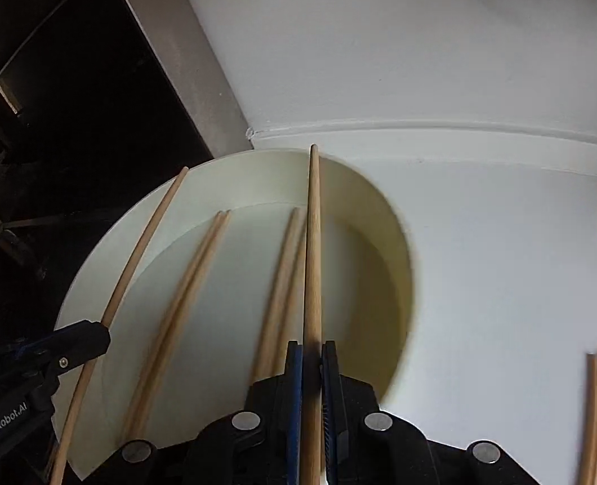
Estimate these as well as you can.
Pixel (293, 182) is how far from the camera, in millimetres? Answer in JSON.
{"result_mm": 295}
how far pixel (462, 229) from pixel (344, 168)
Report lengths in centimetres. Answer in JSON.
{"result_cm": 12.0}
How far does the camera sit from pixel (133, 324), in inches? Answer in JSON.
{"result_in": 11.2}
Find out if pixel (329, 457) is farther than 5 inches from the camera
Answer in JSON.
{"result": false}
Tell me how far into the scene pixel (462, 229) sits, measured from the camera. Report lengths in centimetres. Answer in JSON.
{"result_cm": 27.5}
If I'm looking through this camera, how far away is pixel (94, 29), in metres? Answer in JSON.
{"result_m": 0.230}
